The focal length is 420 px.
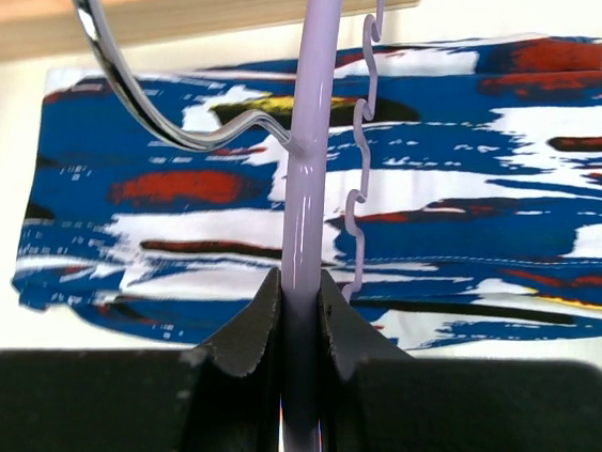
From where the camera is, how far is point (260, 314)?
0.335ft

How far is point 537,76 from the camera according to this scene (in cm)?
26.7

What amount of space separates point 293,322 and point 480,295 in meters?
0.160

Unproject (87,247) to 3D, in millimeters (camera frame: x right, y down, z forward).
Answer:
(-158, 16, 310)

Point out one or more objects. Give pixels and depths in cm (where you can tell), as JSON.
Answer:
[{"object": "trousers", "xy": [478, 189], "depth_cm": 27.1}, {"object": "metal hook", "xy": [126, 72]}]

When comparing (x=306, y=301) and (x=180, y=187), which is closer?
(x=306, y=301)

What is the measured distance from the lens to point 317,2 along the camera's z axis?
0.403ft

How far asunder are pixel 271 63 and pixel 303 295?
0.250 metres

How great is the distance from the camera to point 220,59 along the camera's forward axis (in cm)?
35.4

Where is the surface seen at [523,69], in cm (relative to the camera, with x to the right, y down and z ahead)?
(14.8, -10.4, 27.5)

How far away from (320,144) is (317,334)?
5.5 cm

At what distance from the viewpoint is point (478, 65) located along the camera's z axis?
0.283 metres

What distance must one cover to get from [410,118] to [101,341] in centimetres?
29.1

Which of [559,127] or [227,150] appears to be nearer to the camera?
[559,127]

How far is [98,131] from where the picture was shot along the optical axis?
332mm

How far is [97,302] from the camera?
1.015 feet

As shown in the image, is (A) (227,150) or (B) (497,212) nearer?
(B) (497,212)

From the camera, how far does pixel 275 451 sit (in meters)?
0.090
